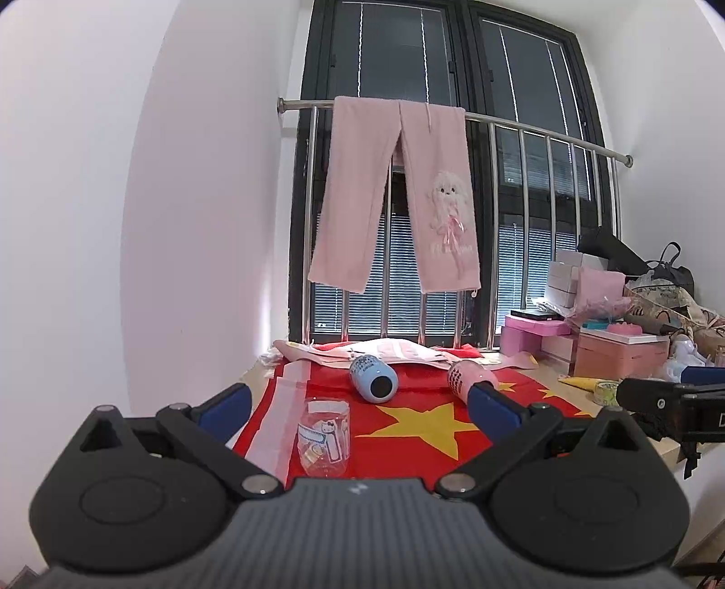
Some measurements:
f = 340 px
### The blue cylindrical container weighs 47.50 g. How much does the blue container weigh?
The blue container weighs 47.50 g.

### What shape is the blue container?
Cylindrical

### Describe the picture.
A black gripper faces a window ledge with a red cloth bearing yellow stars, a few cylindrical containers and a pile of boxes and bags, while pink trousers hang over a metal railing.

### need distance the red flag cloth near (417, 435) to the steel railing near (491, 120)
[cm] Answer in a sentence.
The red flag cloth near (417, 435) and the steel railing near (491, 120) are 112.9 cm apart.

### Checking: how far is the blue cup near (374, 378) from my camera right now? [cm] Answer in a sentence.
Relative to the camera, the blue cup near (374, 378) sits at a depth of 63.6 cm.

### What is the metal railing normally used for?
Preventing falls

